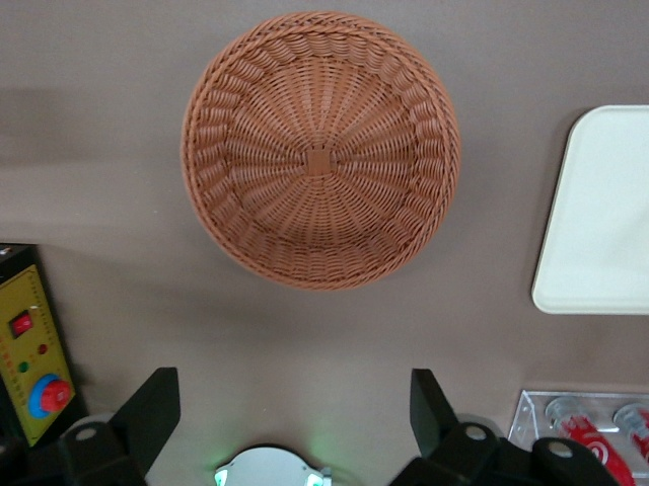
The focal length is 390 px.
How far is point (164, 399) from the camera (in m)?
0.135
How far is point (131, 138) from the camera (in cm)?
46.2
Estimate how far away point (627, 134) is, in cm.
44.0
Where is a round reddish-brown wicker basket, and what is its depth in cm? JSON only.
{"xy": [320, 149], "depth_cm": 44.7}
